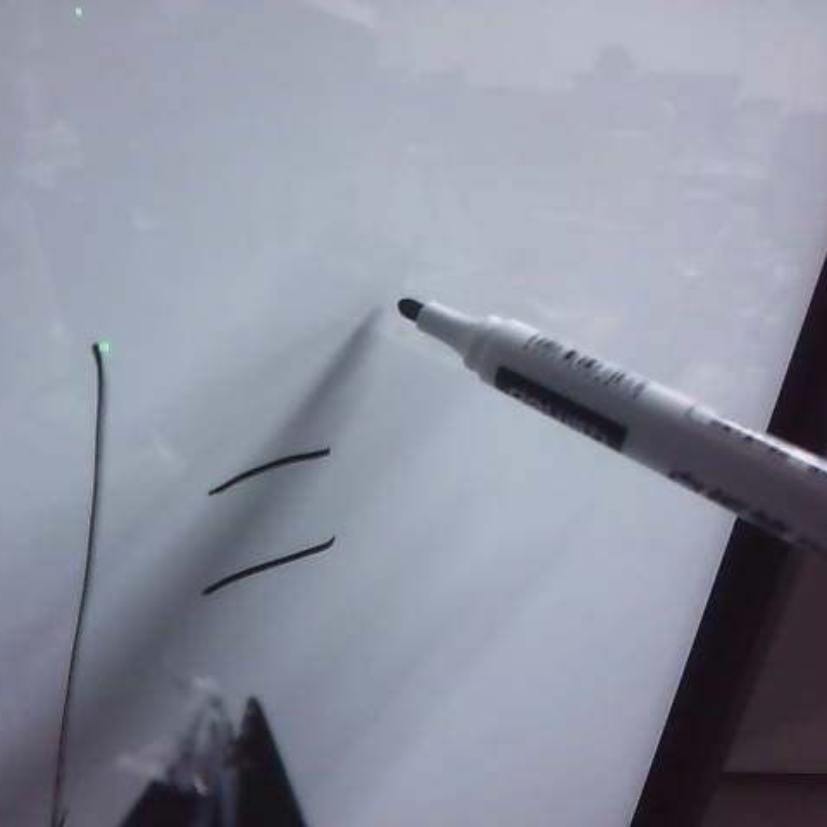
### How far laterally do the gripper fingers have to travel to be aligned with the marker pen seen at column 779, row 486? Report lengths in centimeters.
8.8 centimeters to the right to line up with the marker pen seen at column 779, row 486.

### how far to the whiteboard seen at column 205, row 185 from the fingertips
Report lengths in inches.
roughly 4.1 inches

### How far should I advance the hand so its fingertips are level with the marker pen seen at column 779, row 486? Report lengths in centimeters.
Roughly 4.6 centimeters.

